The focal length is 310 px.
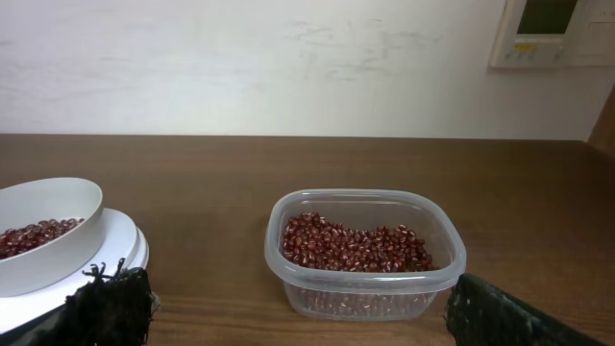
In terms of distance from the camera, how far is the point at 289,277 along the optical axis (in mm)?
229

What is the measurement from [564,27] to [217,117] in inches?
24.81

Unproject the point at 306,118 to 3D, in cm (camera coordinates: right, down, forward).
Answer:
(0.2, -10.6, 61.4)

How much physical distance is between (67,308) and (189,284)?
0.262 m

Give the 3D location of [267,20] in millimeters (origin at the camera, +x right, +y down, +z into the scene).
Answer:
(-63, -259, 529)

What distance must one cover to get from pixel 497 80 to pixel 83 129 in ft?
2.661

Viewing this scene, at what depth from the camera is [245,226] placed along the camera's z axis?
15.19 inches

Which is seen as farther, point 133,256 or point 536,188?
point 536,188

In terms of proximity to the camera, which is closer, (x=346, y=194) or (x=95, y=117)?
(x=346, y=194)

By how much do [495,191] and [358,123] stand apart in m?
0.268

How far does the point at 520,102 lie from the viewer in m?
0.594

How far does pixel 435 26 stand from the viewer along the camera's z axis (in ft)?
1.738

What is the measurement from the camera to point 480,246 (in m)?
0.357

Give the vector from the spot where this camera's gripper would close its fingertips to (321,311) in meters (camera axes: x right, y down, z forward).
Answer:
(0.014, 0.083, 0.168)

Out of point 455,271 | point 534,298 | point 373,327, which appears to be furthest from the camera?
point 534,298

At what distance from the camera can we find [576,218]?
40.4cm

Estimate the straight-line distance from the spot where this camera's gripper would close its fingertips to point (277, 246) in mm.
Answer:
163

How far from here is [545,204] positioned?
1.418 feet

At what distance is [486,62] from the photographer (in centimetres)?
55.8

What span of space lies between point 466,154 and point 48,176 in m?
0.703

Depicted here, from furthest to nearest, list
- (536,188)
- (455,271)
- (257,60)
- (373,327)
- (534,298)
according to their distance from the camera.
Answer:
(257,60)
(536,188)
(534,298)
(373,327)
(455,271)

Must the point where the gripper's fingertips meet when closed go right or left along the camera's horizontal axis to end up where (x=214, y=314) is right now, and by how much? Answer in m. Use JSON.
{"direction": "left", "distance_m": 0.081}

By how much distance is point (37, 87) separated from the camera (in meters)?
0.587

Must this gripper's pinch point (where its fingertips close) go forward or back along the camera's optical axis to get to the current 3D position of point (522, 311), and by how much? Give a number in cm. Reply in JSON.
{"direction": "back", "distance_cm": 2.7}

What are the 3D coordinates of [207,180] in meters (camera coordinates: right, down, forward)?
(-0.150, 0.011, 0.479)

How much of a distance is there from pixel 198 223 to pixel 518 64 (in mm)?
596

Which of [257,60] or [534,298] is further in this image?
[257,60]
